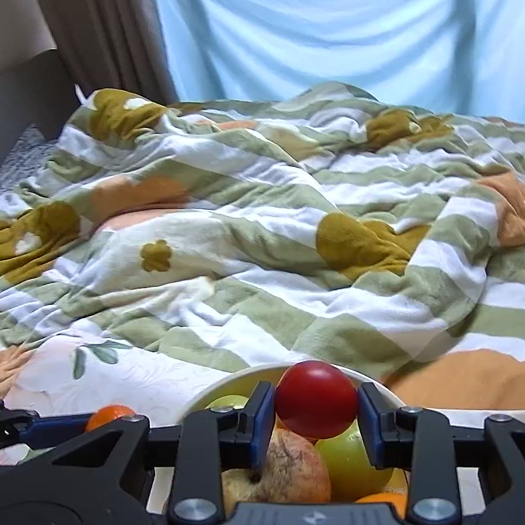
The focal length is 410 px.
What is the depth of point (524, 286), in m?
0.598
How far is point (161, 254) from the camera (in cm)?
68.5
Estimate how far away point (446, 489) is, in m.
0.063
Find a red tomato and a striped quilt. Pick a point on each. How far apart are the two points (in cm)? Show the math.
Red tomato: pixel (314, 399), depth ~ 12.6 cm
Striped quilt: pixel (472, 263), depth ~ 59.5 cm
Difference in the image plane ~ 25.9 cm
Depth difference = 59.5 - 12.6 = 46.9 cm
Straight-line distance = sqrt(difference in the image plane**2 + depth difference**2) = sqrt(25.9**2 + 46.9**2) = 53.6 cm
